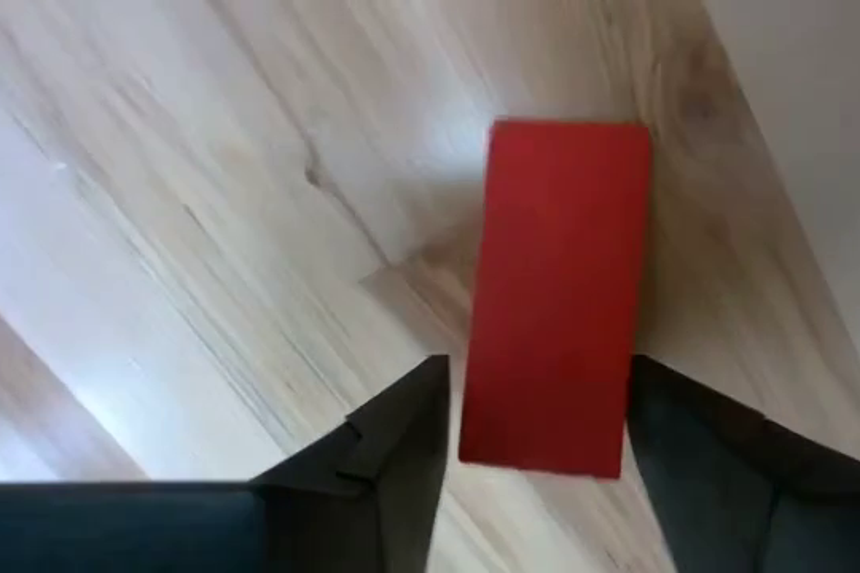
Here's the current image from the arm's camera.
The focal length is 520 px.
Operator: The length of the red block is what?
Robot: 2.4 inches.
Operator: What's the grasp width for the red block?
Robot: 1.1 inches.
